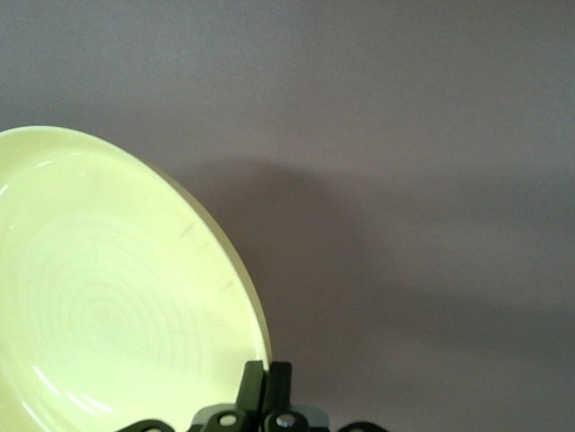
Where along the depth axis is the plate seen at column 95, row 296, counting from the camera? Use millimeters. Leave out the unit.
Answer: 200
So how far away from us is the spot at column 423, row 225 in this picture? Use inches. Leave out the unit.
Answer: 11.5
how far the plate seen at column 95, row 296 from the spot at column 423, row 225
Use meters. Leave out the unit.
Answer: 0.204
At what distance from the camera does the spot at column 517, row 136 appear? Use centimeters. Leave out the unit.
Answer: 26.8
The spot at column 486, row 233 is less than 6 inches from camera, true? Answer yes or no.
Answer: no
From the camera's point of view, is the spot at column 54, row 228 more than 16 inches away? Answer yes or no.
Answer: no
